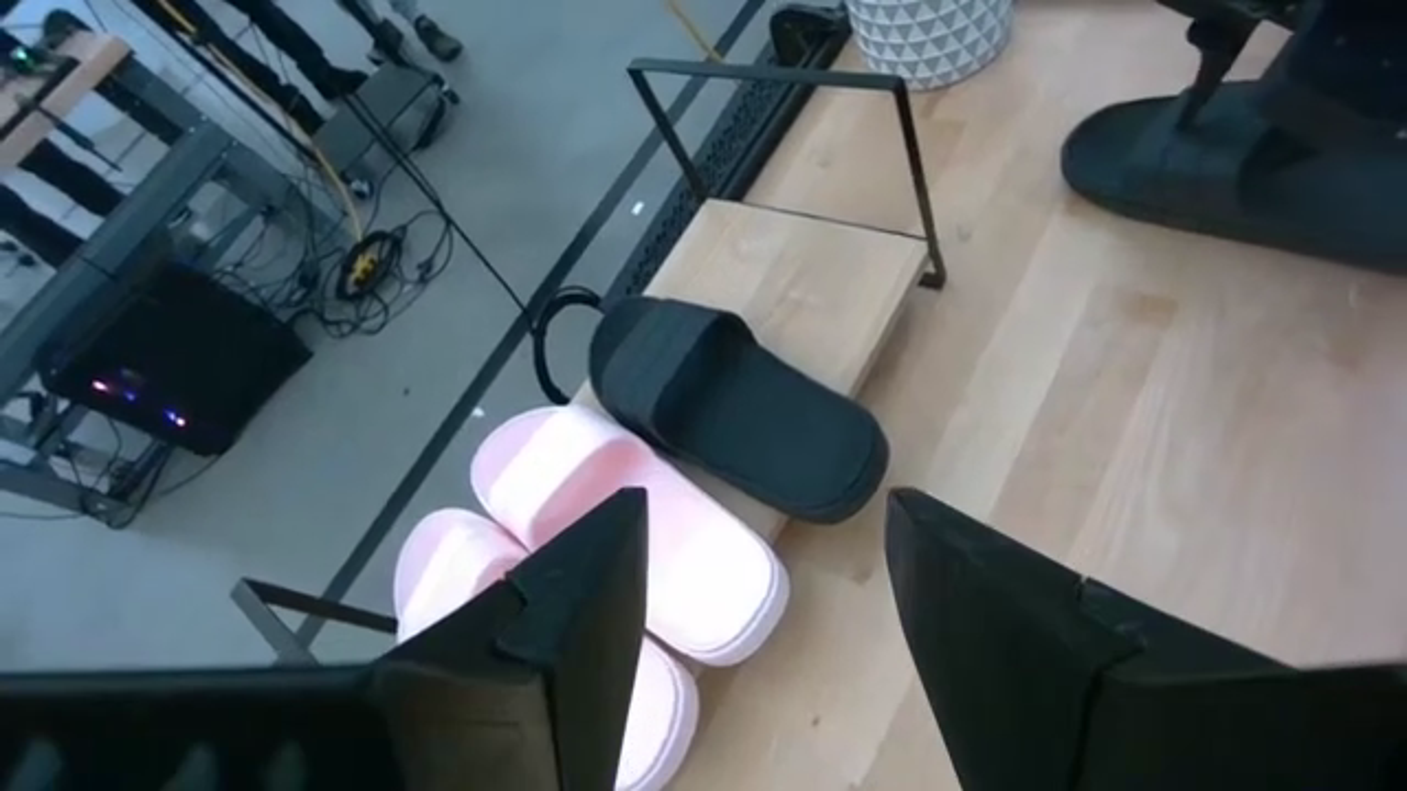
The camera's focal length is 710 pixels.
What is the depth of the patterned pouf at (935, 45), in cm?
58.6
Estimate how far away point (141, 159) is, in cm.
221.7
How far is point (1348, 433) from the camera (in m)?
0.380
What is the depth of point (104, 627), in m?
2.073
